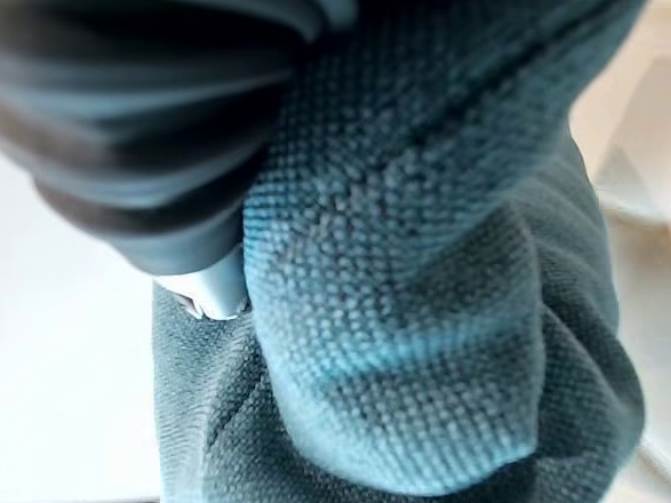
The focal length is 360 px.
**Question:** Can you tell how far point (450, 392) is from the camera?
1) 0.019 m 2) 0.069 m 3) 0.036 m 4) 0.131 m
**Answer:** 2

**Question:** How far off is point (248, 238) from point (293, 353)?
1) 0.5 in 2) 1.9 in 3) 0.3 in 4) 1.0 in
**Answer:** 4

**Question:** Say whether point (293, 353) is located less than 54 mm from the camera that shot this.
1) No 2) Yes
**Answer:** 1

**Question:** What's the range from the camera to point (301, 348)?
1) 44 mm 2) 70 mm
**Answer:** 2

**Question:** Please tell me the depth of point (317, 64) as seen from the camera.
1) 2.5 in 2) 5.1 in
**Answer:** 1

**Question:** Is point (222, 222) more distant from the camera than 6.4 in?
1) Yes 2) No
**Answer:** 2

